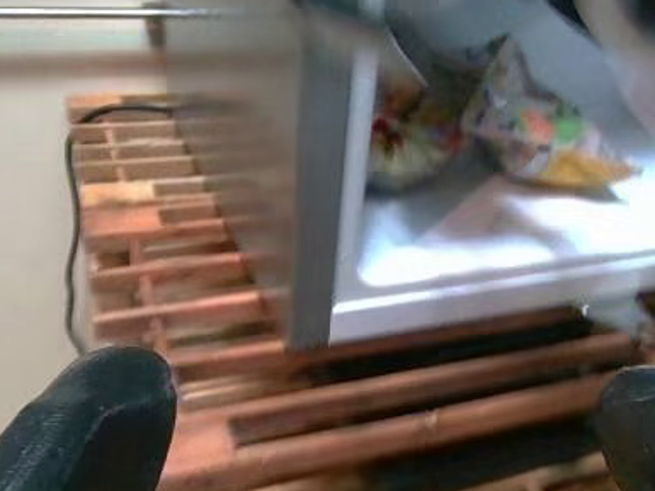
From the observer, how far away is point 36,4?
637mm

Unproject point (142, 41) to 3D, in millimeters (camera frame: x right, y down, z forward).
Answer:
(-177, -193, 684)

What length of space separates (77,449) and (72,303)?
0.786 m

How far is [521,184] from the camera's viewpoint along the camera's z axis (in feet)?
1.556

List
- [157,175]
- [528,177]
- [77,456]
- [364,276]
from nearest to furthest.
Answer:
1. [77,456]
2. [364,276]
3. [528,177]
4. [157,175]

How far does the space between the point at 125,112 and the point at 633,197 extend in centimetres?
45.4

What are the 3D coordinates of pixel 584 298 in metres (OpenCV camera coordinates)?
(0.156, 0.032, 0.419)

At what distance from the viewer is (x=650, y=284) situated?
1.427 ft

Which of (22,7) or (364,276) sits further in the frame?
(22,7)

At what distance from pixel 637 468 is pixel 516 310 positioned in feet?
1.054

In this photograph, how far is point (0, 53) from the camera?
649 mm

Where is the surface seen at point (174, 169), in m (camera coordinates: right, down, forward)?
(-0.126, -0.062, 0.585)

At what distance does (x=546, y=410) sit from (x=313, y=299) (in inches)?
5.56

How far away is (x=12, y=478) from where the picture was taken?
0.062 m

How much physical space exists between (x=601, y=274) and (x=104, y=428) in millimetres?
390

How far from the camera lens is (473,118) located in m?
0.425

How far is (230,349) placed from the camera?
37.2cm

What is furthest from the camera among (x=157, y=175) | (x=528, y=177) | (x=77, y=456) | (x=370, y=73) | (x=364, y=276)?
(x=157, y=175)

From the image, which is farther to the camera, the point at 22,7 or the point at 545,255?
the point at 22,7

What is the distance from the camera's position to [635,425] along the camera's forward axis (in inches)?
3.54

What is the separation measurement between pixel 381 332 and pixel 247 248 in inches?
4.10

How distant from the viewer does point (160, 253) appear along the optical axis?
1.547 feet

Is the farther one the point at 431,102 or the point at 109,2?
the point at 109,2
